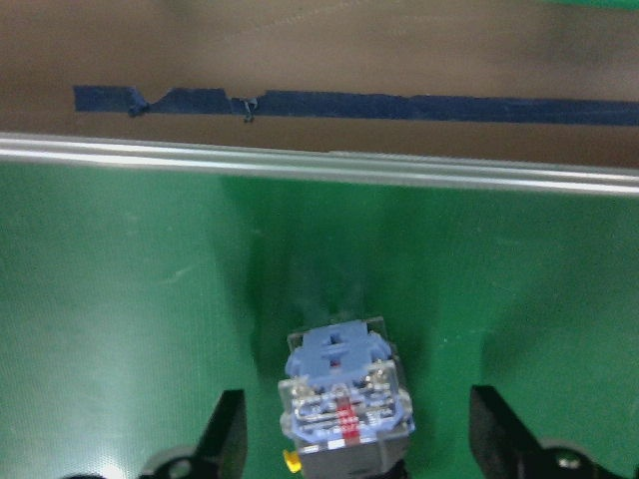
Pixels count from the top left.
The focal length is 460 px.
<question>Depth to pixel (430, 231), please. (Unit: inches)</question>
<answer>5.3</answer>
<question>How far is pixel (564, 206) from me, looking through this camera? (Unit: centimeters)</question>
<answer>13.4</answer>
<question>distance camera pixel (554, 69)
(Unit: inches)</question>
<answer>7.3</answer>
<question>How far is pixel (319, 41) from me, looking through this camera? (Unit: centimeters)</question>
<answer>17.8</answer>
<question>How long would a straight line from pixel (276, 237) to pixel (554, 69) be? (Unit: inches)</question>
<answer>5.3</answer>
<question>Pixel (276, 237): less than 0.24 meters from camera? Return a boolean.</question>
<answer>true</answer>
